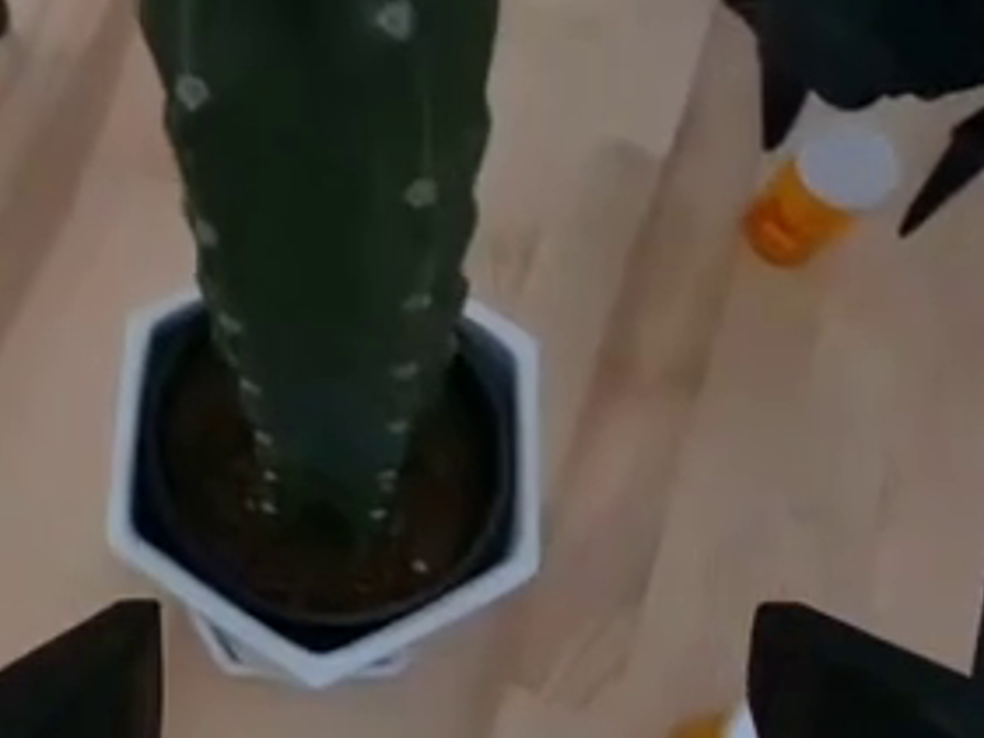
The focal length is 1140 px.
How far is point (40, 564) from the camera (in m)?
0.463
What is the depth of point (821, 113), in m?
0.566
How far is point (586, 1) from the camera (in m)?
0.575
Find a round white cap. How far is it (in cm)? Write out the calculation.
Position in the image: (849, 162)
Endpoints: (813, 138), (889, 194)
Span in the image = sqrt((889 - 813)^2 + (194 - 138)^2) = 94 px
True span ≈ 4.1 cm
Depth = focal length * true span / span in the image = 1140 * 4.1 / 94 = 49.7 cm
